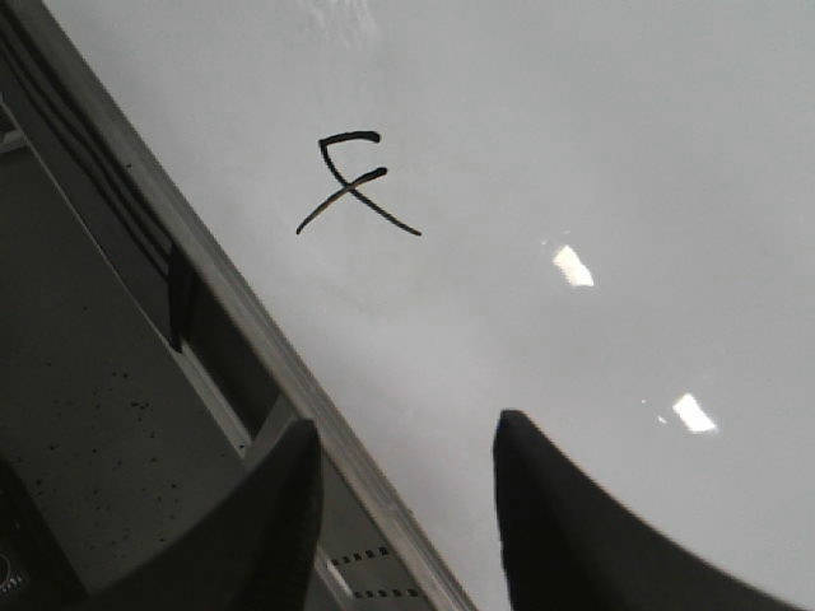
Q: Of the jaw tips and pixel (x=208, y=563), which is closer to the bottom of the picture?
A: Pixel (x=208, y=563)
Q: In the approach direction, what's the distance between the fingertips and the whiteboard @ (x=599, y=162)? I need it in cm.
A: 17.0 centimetres
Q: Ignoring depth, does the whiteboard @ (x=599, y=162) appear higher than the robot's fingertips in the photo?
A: Yes
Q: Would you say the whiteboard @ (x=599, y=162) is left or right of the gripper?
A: Right
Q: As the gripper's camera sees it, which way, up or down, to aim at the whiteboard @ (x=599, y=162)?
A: Up
